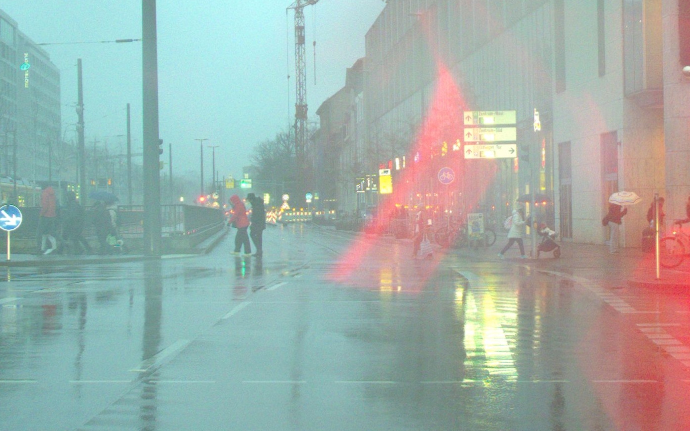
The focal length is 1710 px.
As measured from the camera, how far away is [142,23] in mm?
40306

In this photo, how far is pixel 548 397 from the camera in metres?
57.1

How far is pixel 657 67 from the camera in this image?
161 ft

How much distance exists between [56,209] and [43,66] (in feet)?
10.9

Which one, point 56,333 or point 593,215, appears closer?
point 56,333

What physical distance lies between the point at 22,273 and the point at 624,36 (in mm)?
24767

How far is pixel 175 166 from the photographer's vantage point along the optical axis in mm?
46429

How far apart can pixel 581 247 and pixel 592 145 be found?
3753mm

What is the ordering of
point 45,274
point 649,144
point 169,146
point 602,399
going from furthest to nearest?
point 602,399
point 649,144
point 169,146
point 45,274

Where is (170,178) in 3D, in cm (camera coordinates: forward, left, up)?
(4643, 475, 100)

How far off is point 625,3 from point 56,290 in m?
21.8

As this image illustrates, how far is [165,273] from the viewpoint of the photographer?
133 ft

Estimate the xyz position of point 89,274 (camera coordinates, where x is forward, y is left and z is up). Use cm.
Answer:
(4031, 604, -138)

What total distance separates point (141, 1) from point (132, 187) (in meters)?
4.36

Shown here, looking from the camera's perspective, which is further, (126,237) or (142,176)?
(126,237)

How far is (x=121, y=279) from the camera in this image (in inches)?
1819

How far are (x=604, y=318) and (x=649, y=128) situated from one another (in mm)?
8101

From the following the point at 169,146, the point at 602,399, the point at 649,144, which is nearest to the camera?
the point at 169,146

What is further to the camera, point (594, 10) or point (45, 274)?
point (594, 10)

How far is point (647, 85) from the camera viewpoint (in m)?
56.7

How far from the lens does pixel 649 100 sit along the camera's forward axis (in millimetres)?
51534

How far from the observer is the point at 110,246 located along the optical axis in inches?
1755

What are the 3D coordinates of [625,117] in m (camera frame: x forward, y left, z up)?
(53.33, -8.76, 3.03)
